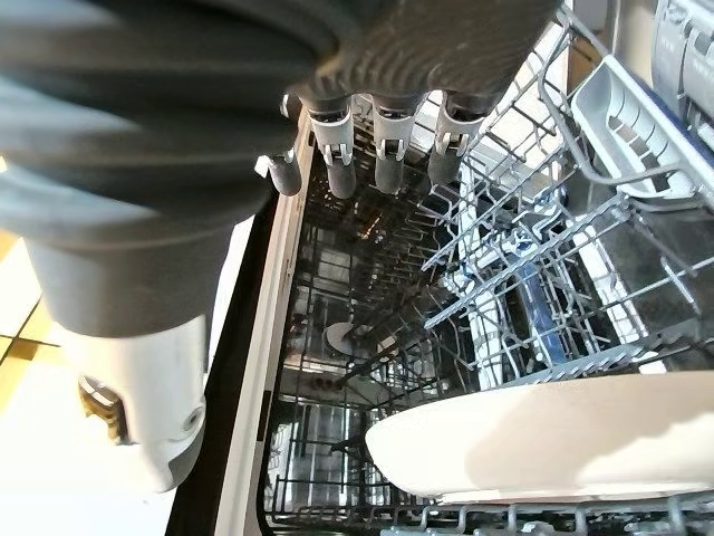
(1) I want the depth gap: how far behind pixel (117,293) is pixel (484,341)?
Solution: 34.6 centimeters
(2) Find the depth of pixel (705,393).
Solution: 9.2 centimeters
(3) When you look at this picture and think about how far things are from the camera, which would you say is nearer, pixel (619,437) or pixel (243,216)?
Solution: Pixel (243,216)
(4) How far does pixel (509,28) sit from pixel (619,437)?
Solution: 11.4 centimeters
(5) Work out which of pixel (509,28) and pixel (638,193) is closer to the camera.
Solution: Pixel (509,28)
